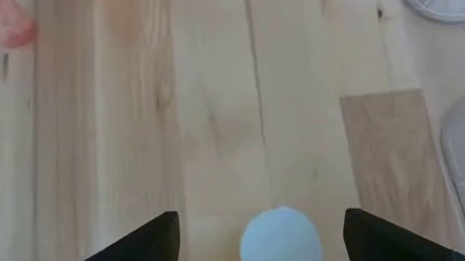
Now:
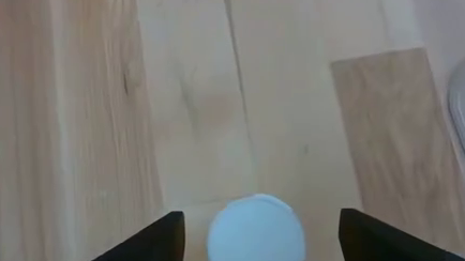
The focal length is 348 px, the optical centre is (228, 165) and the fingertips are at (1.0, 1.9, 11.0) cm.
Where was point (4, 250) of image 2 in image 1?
[40, 249]
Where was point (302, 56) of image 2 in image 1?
[314, 90]
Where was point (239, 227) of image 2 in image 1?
[268, 232]
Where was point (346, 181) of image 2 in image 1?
[350, 199]
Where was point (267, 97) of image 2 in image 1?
[283, 125]
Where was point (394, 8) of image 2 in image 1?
[397, 53]
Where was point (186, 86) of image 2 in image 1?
[213, 111]
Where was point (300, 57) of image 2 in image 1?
[313, 91]
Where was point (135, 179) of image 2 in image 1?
[163, 188]
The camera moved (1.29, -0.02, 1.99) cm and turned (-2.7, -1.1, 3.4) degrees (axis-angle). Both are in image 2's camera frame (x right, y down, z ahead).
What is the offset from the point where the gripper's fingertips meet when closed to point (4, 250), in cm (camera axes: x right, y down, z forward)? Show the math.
Same point in image 1: (40, 249)
Lens distortion: small
Corrected for the turn = (40, 249) rotated by (2.7, 1.1, -3.4) degrees = (55, 242)
Parallax in x = 55 - 4 = 51 px
Pixels from centre = 55 - 228 = -173 px
Depth = (focal length · move right - pixels from centre · move ahead) / parallax = (348 · 1.29 - (-173) · 1.99) / 51 = (448.92 - (-344.27)) / 51 = 793.19 / 51 = 15.6 cm
Right of the camera ≈ -10.2 cm
Down from the camera ≈ 3.9 cm
Offset = (right, down, depth) - fingertips = (-10.2, 3.9, 15.6) - (1.0, 1.9, 11.0) = (-11.2, 2.0, 4.6) cm
Would the fingertips close on that exact spot? no
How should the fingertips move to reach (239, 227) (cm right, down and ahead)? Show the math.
Same point in image 1: (268, 232)
Lens distortion: small
Corrected for the turn = (268, 232) rotated by (2.7, 1.1, -3.4) degrees = (278, 213)
Parallax in x = 278 - 239 = 39 px
Pixels from centre = 278 - 228 = 50 px
Depth = (focal length · move right - pixels from centre · move ahead) / parallax = (348 · 1.29 - 50 · 1.99) / 39 = (448.92 - 99.5) / 39 = 349.42 / 39 = 9.0 cm
Right of the camera = (x - centre x) · depth / focal length = (239 - 228) · 9.0 / 348 = 0.3 cm
Down from the camera = (y - centre y) · depth / focal length = (227 - 165) · 9.0 / 348 = 1.6 cm
Offset = (right, down, depth) - fingertips = (0.3, 1.6, 9.0) - (1.0, 1.9, 11.0) = (-0.7, -0.3, -2.0) cm
Would the fingertips close on that exact spot? yes
